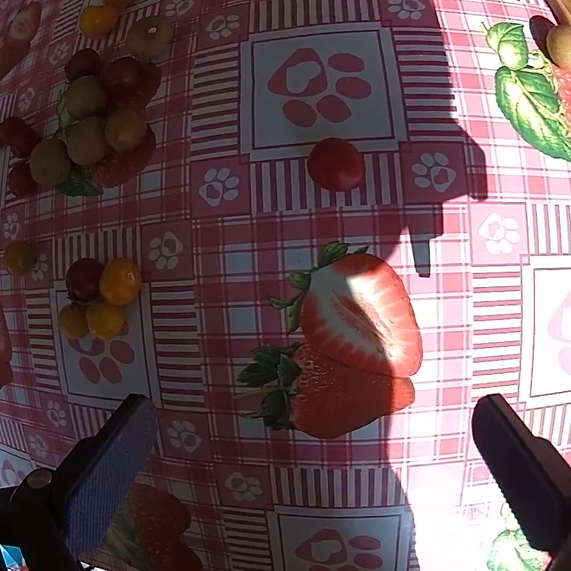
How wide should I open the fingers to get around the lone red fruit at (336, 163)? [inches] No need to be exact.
1

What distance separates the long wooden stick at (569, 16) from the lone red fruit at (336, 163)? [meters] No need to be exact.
0.17

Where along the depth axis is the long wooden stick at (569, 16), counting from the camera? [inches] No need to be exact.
5

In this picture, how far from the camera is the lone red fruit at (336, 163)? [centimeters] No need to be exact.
15

